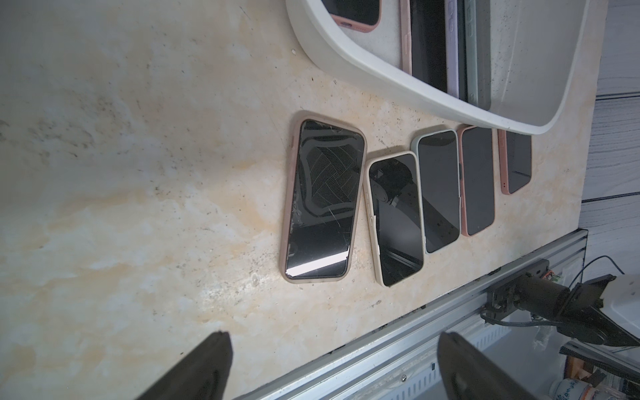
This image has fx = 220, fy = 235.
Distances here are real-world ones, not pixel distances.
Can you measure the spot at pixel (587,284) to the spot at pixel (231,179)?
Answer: The 3D distance between the spot at pixel (587,284) and the spot at pixel (231,179) comes to 53.2 centimetres.
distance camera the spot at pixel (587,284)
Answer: The spot at pixel (587,284) sits 34.9 centimetres from the camera.
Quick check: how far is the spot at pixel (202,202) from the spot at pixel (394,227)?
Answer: The actual distance between the spot at pixel (202,202) and the spot at pixel (394,227) is close to 20.6 centimetres.
